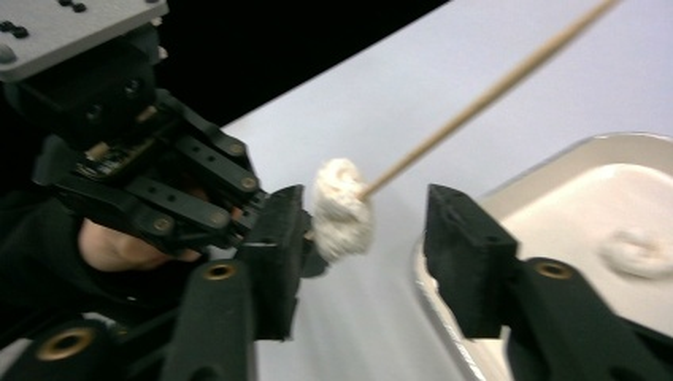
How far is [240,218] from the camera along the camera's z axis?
0.160m

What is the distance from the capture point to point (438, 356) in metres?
0.166

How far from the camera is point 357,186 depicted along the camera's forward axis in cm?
10.8

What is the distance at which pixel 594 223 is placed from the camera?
0.179m

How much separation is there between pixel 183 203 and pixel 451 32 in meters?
0.379

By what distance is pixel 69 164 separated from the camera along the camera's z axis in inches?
5.97

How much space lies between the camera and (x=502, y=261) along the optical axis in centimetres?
6.8

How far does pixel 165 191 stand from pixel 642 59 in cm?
32.8

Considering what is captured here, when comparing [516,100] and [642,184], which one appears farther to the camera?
[516,100]

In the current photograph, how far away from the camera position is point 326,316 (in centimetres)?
20.6

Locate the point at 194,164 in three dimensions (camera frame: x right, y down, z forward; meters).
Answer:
(-0.068, -0.012, 0.165)

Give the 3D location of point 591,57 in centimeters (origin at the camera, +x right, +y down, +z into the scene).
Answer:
(20.4, -10.6, 27.3)

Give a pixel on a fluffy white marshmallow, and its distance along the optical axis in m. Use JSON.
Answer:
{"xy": [342, 208], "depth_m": 0.105}

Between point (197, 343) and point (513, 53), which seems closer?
point (197, 343)

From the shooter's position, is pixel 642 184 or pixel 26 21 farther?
pixel 642 184

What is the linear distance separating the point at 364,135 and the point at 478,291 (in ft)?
0.864

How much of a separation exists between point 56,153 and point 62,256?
0.336ft

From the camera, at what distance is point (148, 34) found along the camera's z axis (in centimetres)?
14.4
